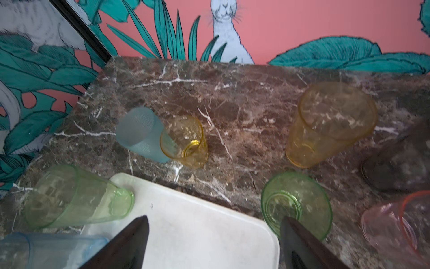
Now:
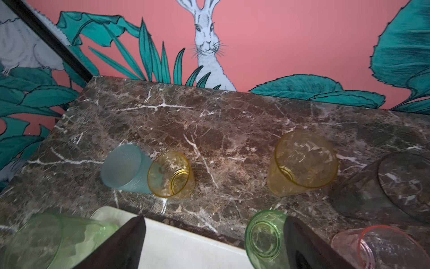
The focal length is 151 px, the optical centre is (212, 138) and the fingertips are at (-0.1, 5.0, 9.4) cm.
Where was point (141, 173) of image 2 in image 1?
[154, 135]
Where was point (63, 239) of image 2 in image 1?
[79, 187]
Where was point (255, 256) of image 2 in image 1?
[271, 226]
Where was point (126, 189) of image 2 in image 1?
[139, 151]
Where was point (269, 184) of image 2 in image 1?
[289, 155]
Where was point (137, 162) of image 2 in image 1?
[150, 121]
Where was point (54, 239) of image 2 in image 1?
[70, 187]
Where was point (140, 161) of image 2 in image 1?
[153, 122]
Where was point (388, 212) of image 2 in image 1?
out of view
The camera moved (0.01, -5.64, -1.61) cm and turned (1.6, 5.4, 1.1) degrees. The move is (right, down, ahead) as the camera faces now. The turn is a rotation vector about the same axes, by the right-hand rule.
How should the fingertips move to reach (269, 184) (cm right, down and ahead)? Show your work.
In image 1: (289, 155)
Lens distortion: small, but non-square pixels can throw off triangulation
Depth by eye ≈ 30.5 cm
Right of the camera ≈ 11.5 cm
Down from the camera ≈ 8.5 cm
From the fingertips = (right, down, depth) − fingertips = (11.5, 8.5, 30.5) − (-0.1, 5.0, 9.4) = (11.6, 3.5, 21.1) cm
If I closed now, would that point be between the fingertips? no
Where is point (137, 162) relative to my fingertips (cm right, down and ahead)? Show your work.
In image 1: (150, 121)
Lens distortion: small, but non-square pixels can throw off triangulation
Depth by eye ≈ 27.7 cm
Right of the camera ≈ -13.9 cm
Down from the camera ≈ 4.0 cm
From the fingertips = (right, down, depth) − fingertips = (-13.9, 4.0, 27.7) − (-0.1, 5.0, 9.4) = (-13.8, -1.0, 18.3) cm
If I closed now, would that point be between the fingertips? no
